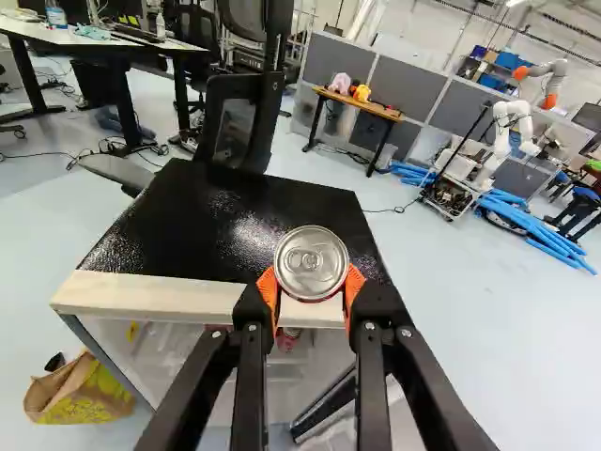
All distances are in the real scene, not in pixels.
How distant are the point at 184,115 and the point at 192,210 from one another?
7.327 feet

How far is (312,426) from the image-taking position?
0.66 meters

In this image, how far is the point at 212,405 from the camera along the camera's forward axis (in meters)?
0.11

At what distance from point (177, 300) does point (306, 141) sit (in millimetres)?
3274

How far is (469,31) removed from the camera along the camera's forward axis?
16.924 ft

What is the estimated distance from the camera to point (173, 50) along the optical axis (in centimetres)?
150.6

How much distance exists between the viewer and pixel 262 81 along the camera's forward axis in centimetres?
64.3

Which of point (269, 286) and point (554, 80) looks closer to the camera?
point (269, 286)

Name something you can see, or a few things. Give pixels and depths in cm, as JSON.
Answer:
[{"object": "drink can", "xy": [311, 264], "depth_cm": 18.0}]

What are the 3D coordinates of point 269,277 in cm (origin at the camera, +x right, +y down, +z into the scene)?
(-3.1, 3.3, 17.1)

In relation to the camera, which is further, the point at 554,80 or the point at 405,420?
the point at 554,80

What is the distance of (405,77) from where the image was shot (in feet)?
8.27

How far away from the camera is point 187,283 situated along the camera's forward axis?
310 millimetres

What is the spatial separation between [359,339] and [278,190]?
464 millimetres

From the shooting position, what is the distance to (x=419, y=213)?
2.44 metres

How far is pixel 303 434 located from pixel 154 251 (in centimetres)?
77.1

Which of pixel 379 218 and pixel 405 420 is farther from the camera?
pixel 379 218

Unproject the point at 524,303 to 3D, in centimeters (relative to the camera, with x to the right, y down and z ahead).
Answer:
(171.7, 54.7, 176.7)
